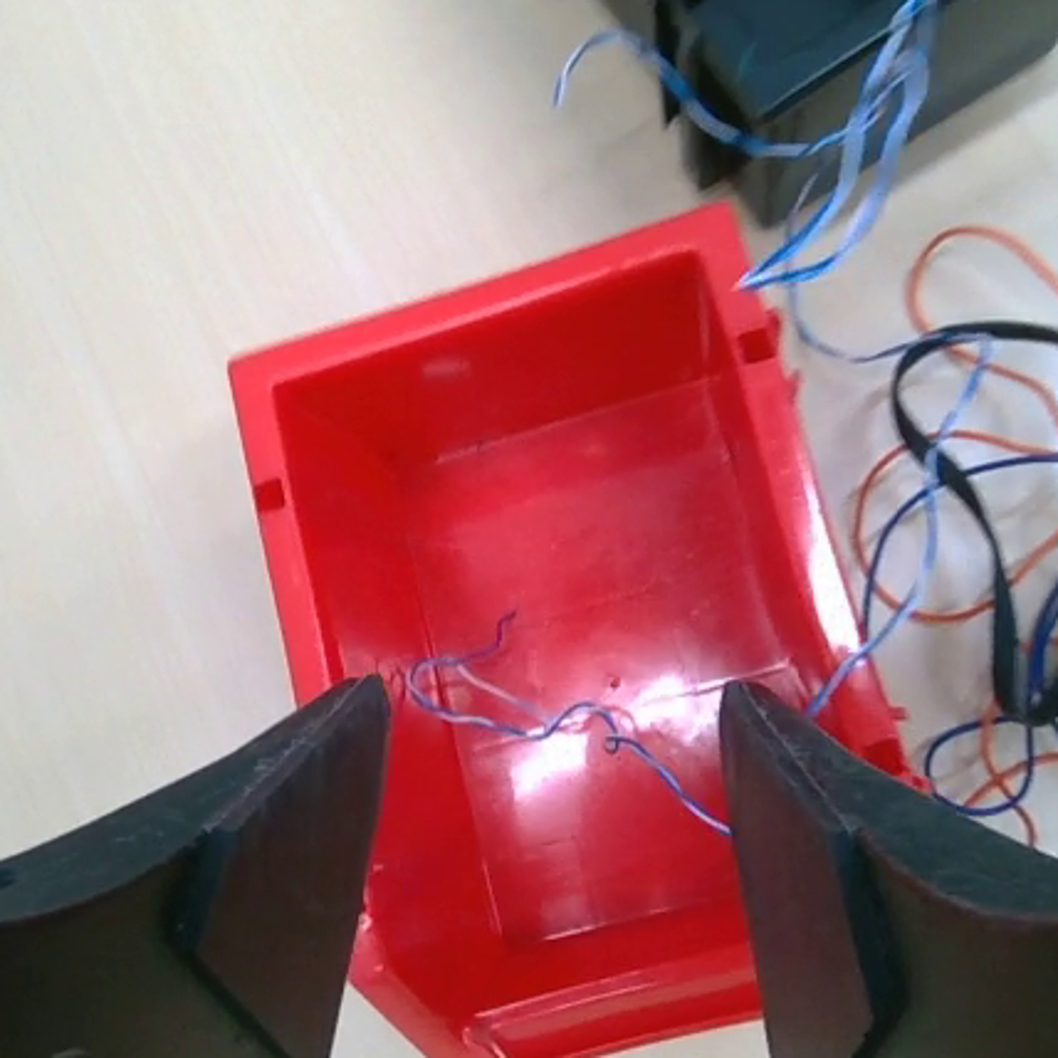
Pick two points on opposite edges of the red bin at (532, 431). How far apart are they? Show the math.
True size ≈ 18.0 cm
Edges: (492, 280), (648, 1041)
Apparent size = sqrt((648 - 492)^2 + (1041 - 280)^2) = 777 px
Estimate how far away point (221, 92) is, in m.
0.321
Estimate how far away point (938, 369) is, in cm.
27.4
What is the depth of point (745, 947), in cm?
21.9
